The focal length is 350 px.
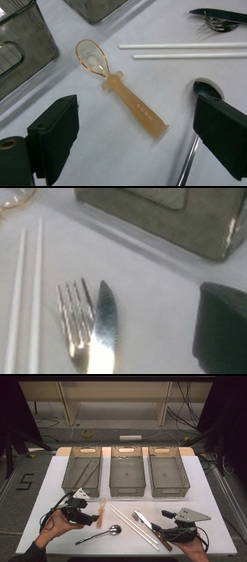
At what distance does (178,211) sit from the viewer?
0.857ft

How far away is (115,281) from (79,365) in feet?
0.244

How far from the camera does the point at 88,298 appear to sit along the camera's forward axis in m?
0.242

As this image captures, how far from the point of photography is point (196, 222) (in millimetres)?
258

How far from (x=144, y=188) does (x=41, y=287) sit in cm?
10.6

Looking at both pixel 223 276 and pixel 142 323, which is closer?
pixel 142 323

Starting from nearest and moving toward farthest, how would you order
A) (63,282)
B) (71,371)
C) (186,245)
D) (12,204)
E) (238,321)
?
(238,321) → (71,371) → (63,282) → (186,245) → (12,204)

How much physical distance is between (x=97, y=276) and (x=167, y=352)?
3.05 inches

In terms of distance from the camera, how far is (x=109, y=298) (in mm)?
234

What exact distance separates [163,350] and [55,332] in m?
0.068

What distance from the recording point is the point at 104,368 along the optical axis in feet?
0.652

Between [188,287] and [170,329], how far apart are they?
0.040 metres

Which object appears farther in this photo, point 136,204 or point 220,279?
point 136,204

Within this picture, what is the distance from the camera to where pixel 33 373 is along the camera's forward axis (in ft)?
0.657

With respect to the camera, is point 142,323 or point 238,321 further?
point 142,323

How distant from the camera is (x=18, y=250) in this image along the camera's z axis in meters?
0.280

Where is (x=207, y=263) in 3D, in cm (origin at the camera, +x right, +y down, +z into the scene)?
(6.0, -1.3, 27.4)

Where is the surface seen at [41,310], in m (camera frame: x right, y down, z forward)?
(-0.057, 0.020, 0.237)

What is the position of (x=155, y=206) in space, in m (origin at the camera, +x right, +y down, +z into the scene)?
(0.023, -0.056, 0.272)

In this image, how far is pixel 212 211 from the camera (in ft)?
0.805

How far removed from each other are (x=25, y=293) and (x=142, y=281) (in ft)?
0.280

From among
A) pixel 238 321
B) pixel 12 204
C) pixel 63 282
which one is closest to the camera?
pixel 238 321

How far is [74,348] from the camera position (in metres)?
0.214
